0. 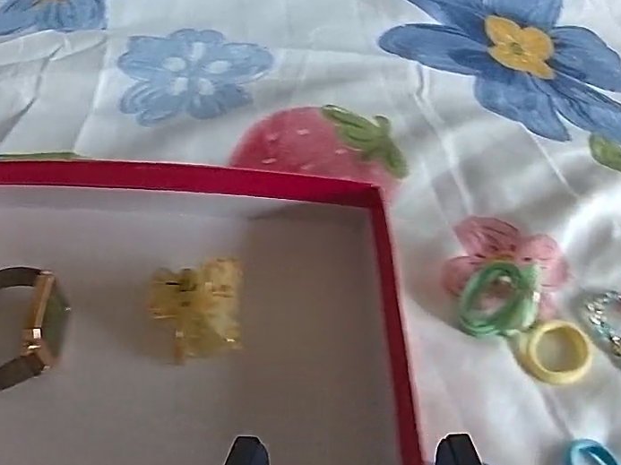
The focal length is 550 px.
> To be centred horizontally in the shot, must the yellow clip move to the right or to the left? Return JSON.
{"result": "right"}
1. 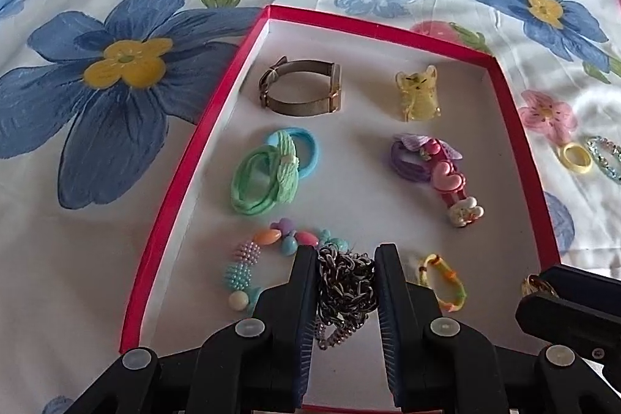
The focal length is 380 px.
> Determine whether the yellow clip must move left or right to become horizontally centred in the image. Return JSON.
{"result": "left"}
